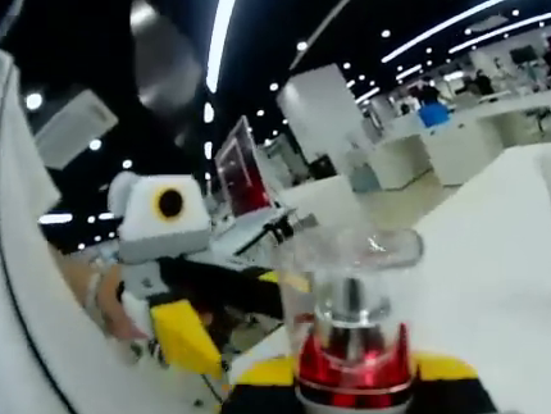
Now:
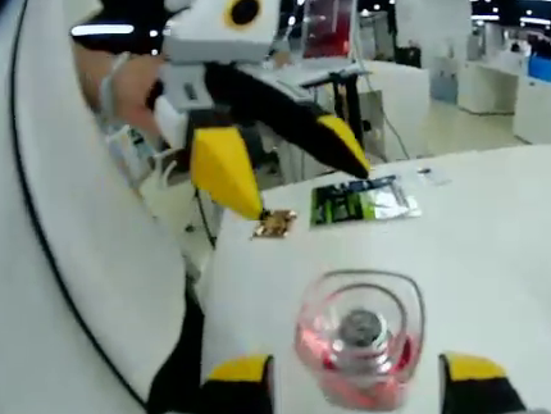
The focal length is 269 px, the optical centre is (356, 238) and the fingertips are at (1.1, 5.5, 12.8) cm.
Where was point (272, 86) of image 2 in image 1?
[219, 265]
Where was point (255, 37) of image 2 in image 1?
[188, 226]
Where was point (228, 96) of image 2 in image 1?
[185, 284]
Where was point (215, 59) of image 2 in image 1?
[165, 255]
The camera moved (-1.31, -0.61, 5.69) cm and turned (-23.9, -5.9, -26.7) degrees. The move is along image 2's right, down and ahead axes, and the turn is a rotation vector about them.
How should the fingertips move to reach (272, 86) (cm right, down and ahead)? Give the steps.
Match in image 1: (219, 265)
Lens distortion: too large to triangulate
Depth ≈ 15.3 cm
Right of the camera ≈ -5.7 cm
Down from the camera ≈ -10.2 cm
Offset = (right, down, depth) - fingertips = (-5.7, -10.2, 15.3) - (1.1, 5.5, 12.8) = (-6.8, -15.7, 2.5) cm
Between the fingers? no
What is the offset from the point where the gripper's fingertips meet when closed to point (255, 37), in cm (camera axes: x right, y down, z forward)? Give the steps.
Match in image 1: (188, 226)
Lens distortion: too large to triangulate
Depth ≈ 13.8 cm
Right of the camera ≈ -7.0 cm
Down from the camera ≈ -13.9 cm
Offset = (right, down, depth) - fingertips = (-7.0, -13.9, 13.8) - (1.1, 5.5, 12.8) = (-8.1, -19.4, 1.0) cm
Between the fingers? no
